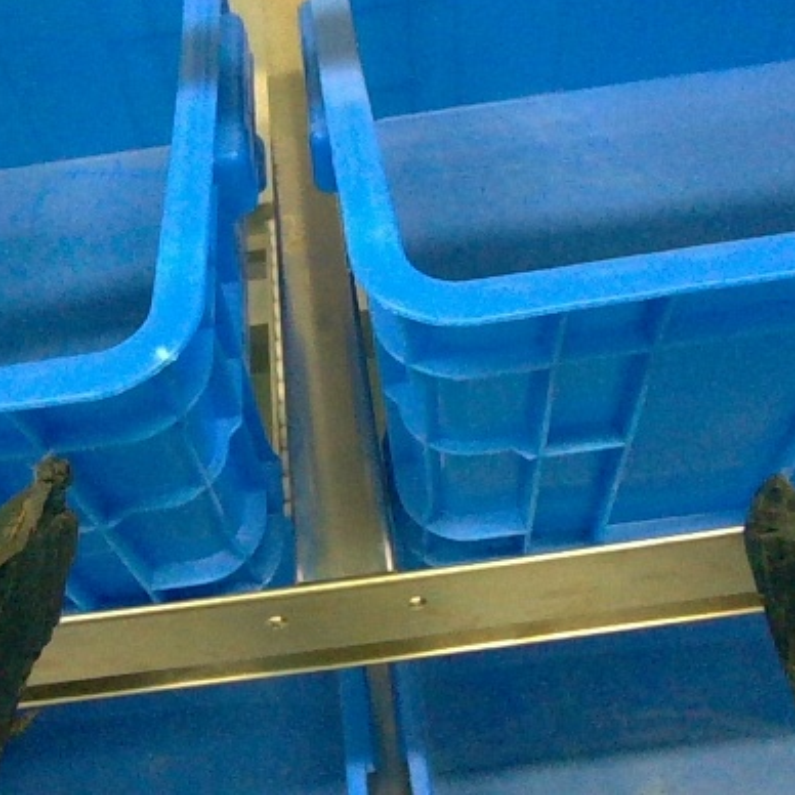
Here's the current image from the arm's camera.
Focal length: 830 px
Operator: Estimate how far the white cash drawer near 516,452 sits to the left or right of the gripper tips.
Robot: I don't see any white cash drawer in this image.
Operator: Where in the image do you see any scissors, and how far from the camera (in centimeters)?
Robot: No scissors in view, so I can't say.
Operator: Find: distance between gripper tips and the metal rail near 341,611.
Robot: 24.7 centimeters
